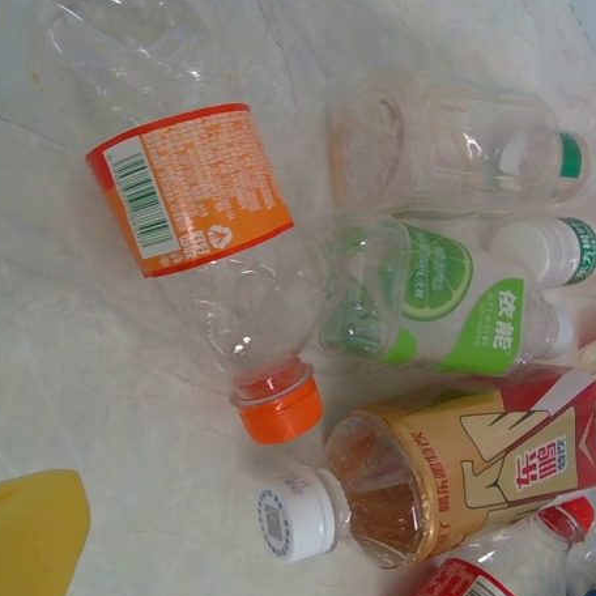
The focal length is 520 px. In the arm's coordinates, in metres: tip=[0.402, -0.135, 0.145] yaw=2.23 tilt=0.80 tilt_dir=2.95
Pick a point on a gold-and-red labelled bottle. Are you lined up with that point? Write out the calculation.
Gold-and-red labelled bottle: pixel (502, 459)
Going straight down, the gripper lands at: (138, 409)
Error right in the picture ≈ 0.124 m
Error up in the picture ≈ -0.026 m
Picture right, in the arm's axes = (cos(yaw), sin(yaw)) = (cos(2.23), sin(2.23)) = (-0.612, 0.790)
Picture up, in the arm's axes = (-sin(yaw), cos(yaw)) = (-0.790, -0.612)
Move = error right × picture right + error up × picture up = 0.124 × (-0.612, 0.790) + (-0.026) × (-0.790, -0.612) = (-0.055, 0.114) m
Goal = tip + move = (0.402, -0.135) + (-0.055, 0.114) = (0.347, -0.021) m
Length of the move = √((-0.055)² + 0.114²) = 0.127 m
Lined up (within 0.02 m)? 0.127 ≥ 0.02, so no
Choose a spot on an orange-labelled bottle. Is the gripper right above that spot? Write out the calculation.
Orange-labelled bottle: pixel (196, 196)
Going straight down, the gripper lands at: (138, 409)
Error right in the picture ≈ -0.002 m
Error up in the picture ≈ 0.067 m
Picture right, in the arm's axes = (cos(yaw), sin(yaw)) = (cos(2.23), sin(2.23)) = (-0.612, 0.790)
Picture up, in the arm's axes = (-sin(yaw), cos(yaw)) = (-0.790, -0.612)
Move = error right × picture right + error up × picture up = -0.002 × (-0.612, 0.790) + 0.067 × (-0.790, -0.612) = (-0.052, -0.043) m
Goal = tip + move = (0.402, -0.135) + (-0.052, -0.043) = (0.350, -0.178) m
Length of the move = √((-0.052)² + (-0.043)²) = 0.067 m
Lined up (within 0.02 m)? 0.067 ≥ 0.02, so no
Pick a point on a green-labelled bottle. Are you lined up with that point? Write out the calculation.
Green-labelled bottle: pixel (450, 298)
Going straight down, the gripper lands at: (138, 409)
Error right in the picture ≈ 0.102 m
Error up in the picture ≈ 0.040 m
Picture right, in the arm's axes = (cos(yaw), sin(yaw)) = (cos(2.23), sin(2.23)) = (-0.612, 0.790)
Picture up, in the arm's axes = (-sin(yaw), cos(yaw)) = (-0.790, -0.612)
Move = error right × picture right + error up × picture up = 0.102 × (-0.612, 0.790) + 0.040 × (-0.790, -0.612) = (-0.094, 0.056) m
Goal = tip + move = (0.402, -0.135) + (-0.094, 0.056) = (0.308, -0.079) m
Length of the move = √((-0.094)² + 0.056²) = 0.109 m
Lined up (within 0.02 m)? 0.109 ≥ 0.02, so no
